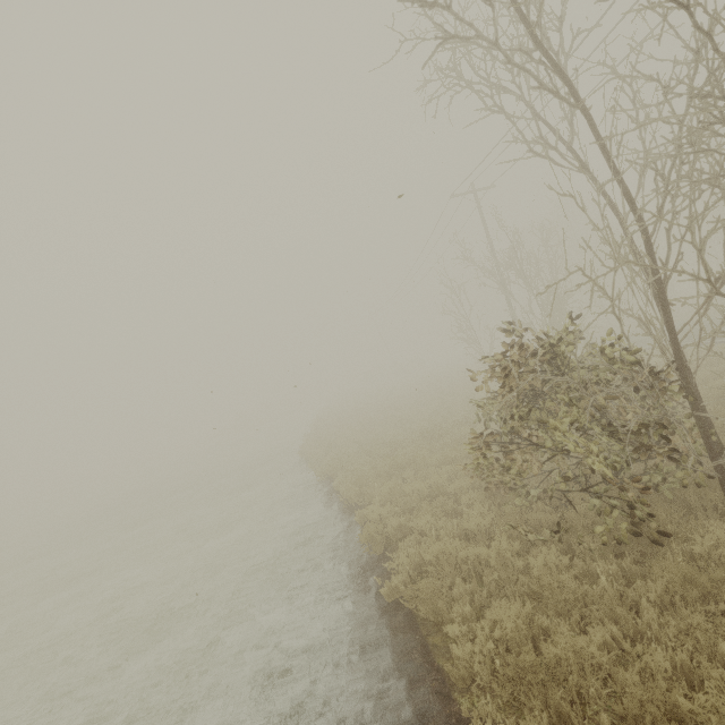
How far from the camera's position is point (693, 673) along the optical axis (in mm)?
3438

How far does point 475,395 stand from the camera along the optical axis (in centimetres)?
2153

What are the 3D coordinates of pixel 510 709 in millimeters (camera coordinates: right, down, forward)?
(1562, 3668, 3830)

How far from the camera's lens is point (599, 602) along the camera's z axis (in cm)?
436

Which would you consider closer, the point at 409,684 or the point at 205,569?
the point at 409,684

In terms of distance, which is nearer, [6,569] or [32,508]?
[6,569]

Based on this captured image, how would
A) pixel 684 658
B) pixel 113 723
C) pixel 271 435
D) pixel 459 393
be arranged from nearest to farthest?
pixel 684 658 < pixel 113 723 < pixel 459 393 < pixel 271 435

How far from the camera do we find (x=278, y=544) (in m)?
10.5

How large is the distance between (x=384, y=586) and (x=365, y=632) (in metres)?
0.73

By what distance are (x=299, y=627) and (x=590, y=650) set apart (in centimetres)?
482

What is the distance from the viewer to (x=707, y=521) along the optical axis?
5.31 meters

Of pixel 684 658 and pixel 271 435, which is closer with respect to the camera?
pixel 684 658

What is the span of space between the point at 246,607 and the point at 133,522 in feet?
46.5

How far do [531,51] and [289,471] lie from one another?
17.9 m

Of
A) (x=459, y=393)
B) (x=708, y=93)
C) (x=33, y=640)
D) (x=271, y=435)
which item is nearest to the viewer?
(x=708, y=93)

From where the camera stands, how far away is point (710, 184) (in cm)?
457

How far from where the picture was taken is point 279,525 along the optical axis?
39.1 ft

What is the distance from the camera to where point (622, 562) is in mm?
5074

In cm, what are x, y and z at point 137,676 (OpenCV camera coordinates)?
(-427, 598, 689)

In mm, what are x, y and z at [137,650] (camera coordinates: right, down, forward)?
(-4788, 6139, 7719)

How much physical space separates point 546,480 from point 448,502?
7.44 feet

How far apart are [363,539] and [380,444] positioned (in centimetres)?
868
